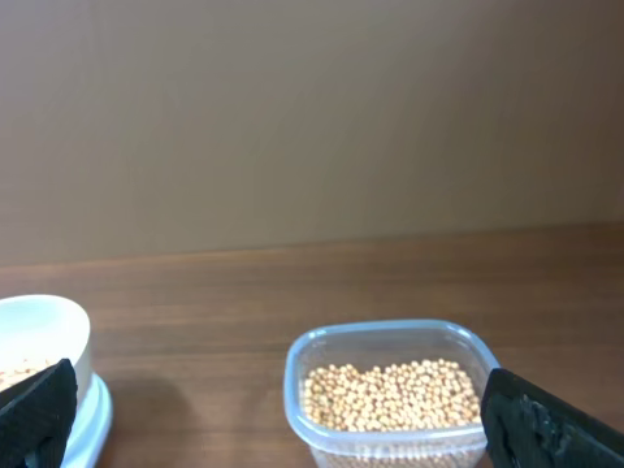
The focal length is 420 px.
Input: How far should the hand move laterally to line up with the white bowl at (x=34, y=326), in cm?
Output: For the fingers to line up with the white bowl at (x=34, y=326), the hand should shift 23.5 cm to the left.
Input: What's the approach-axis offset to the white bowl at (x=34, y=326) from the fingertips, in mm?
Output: Only counting the approach direction, the white bowl at (x=34, y=326) is forward of the fingertip plane by 251 mm.
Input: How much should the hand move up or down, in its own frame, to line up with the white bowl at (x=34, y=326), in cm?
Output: The gripper's vertical error to the white bowl at (x=34, y=326), expressed in its own frame, is 17.5 cm down.
